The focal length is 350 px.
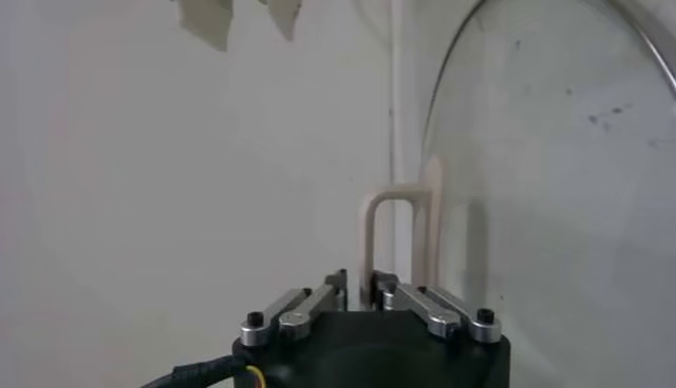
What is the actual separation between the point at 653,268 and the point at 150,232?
25.47 inches

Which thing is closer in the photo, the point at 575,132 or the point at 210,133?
the point at 575,132

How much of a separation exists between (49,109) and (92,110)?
0.079 m

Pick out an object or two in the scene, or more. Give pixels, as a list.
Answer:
- pale knob stem (400, 237)

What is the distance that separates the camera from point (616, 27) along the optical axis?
106 mm

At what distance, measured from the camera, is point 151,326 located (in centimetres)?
61.1

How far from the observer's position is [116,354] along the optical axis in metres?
0.621

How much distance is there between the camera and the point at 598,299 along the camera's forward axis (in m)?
0.118

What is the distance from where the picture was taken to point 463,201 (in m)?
0.243

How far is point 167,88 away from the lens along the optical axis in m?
0.562

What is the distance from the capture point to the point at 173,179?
1.902 feet

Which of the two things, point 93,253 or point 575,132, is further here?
point 93,253

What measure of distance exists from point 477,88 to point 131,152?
57.0 cm

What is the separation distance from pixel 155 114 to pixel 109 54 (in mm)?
122

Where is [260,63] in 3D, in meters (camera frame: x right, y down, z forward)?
(-0.130, -0.214, 0.555)

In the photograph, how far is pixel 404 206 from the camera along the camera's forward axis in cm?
50.0

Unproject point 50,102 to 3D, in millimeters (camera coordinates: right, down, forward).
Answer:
(-492, -160, 580)

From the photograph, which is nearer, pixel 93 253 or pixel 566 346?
pixel 566 346
